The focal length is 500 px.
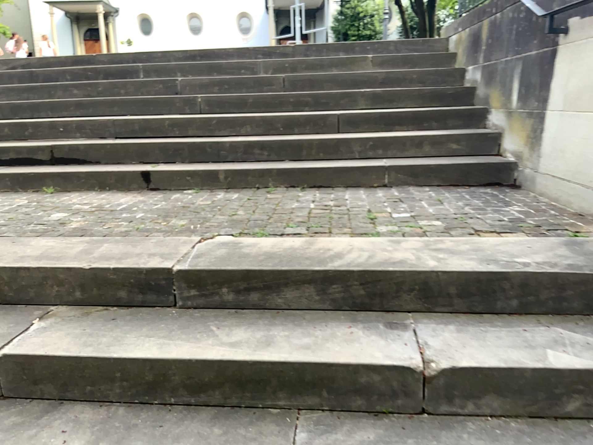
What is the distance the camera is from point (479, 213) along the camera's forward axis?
2240mm

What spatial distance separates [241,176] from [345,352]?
2010 millimetres

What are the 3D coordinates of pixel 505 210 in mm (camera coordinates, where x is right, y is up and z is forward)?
(970, 54, 2264)

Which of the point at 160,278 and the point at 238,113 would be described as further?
the point at 238,113

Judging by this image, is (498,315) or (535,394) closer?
(535,394)

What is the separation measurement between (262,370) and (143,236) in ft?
3.16

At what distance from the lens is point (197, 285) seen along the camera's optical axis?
165 centimetres

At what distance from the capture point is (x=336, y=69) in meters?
4.22

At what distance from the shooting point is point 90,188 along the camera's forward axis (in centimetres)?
311

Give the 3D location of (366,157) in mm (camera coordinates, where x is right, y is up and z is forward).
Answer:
(477, 416, 3188)

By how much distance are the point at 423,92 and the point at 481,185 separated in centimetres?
118

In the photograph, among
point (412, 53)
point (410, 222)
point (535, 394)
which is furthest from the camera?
point (412, 53)

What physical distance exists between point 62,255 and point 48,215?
81cm

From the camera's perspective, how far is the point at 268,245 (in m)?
1.88

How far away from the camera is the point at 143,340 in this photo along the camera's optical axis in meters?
1.48

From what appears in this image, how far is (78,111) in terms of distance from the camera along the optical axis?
4.12 metres

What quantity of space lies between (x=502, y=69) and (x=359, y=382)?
2.77 meters

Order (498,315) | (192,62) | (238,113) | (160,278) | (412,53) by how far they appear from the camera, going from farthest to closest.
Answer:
(192,62) > (412,53) > (238,113) > (160,278) > (498,315)

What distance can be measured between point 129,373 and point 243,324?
0.36 m

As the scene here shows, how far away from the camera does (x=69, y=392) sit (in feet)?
4.64

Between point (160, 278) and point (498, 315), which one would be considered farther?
point (160, 278)

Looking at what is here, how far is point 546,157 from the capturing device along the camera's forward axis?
2.59m

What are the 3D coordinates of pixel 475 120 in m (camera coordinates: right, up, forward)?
(1.25, 0.70, 3.41)
